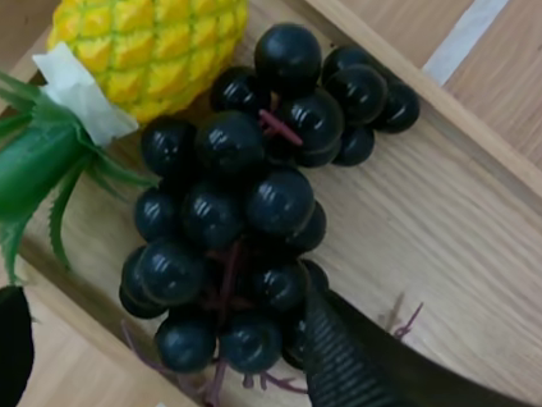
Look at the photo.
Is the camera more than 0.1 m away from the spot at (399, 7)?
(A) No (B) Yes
(B) Yes
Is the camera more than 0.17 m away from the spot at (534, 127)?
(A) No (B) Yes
(B) Yes
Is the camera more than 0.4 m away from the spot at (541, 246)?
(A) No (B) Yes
(A) No
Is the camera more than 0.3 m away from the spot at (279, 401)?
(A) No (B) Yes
(A) No
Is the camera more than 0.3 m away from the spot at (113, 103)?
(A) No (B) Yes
(A) No
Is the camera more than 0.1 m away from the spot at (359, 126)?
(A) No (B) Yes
(B) Yes
